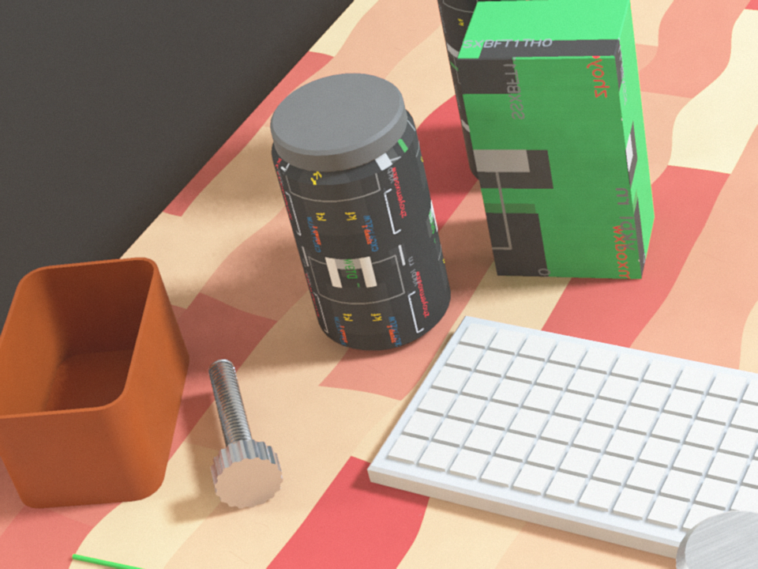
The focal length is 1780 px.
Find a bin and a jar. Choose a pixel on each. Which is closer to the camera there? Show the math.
Bin: at (84, 367), depth ≈ 110.8 cm
Jar: at (360, 210), depth ≈ 99.6 cm
Depths: 99.6 < 110.8
Closer to the camera: jar
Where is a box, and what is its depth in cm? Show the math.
Location: (559, 137)
Edge pixels: (473, 149), (644, 130)
Span in the image = √((644 − 473)² + (149 − 130)²) = 172 px
Real span ≈ 10.5 cm
Distance = focal length × real span / span in the image = 1780 × 10.5 / 172 = 108.7 cm
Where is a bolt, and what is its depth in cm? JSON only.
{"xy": [242, 457], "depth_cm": 97.1}
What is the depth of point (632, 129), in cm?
103.1
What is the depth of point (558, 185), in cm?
104.3
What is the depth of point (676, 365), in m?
0.992
